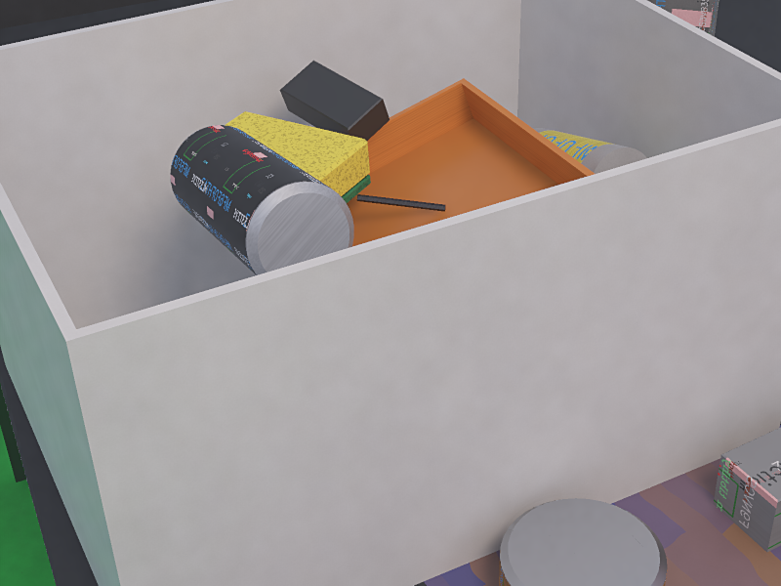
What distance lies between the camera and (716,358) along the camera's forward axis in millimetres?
694

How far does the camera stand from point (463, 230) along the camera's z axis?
0.559 meters

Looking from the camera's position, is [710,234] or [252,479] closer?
[252,479]

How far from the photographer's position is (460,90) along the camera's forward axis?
0.775 metres

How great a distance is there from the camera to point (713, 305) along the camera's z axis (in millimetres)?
669

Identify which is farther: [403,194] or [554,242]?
[403,194]

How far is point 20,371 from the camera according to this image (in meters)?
0.737

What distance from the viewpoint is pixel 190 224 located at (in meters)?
0.844

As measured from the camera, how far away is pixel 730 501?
699 mm

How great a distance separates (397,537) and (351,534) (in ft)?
0.097

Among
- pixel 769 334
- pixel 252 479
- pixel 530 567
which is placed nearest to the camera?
pixel 252 479

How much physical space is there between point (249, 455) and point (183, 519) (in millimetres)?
42

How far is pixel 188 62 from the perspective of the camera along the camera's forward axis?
0.782 m

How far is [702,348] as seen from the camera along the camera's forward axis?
26.91 inches

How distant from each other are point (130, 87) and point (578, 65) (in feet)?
0.959

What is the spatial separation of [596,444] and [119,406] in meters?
0.279

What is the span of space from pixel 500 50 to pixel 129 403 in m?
0.465

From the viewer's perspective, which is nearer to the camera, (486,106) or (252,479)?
(252,479)

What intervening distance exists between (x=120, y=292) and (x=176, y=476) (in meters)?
0.314

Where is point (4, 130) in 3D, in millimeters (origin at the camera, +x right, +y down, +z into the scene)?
(-230, -97, 750)

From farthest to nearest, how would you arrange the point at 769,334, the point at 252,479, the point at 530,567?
the point at 769,334 → the point at 530,567 → the point at 252,479

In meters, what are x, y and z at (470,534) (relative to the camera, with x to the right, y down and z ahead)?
(0.043, 0.129, 0.673)

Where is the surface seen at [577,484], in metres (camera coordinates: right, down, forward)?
(0.103, 0.106, 0.694)
